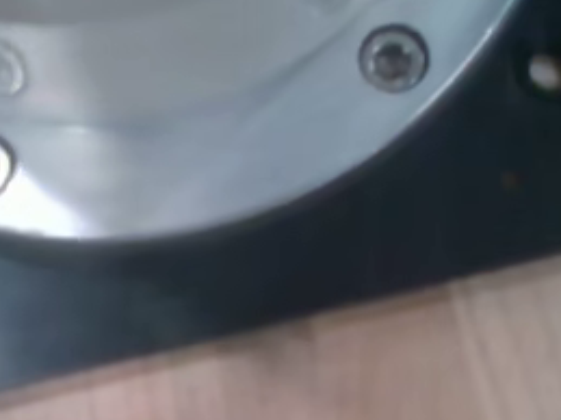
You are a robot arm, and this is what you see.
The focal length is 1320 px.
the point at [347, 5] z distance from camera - 7 inches
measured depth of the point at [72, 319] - 7 inches
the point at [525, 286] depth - 7 inches
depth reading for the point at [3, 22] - 6 inches
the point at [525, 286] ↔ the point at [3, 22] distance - 3 inches
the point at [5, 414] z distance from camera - 7 inches
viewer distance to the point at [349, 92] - 7 inches
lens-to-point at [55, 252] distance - 7 inches
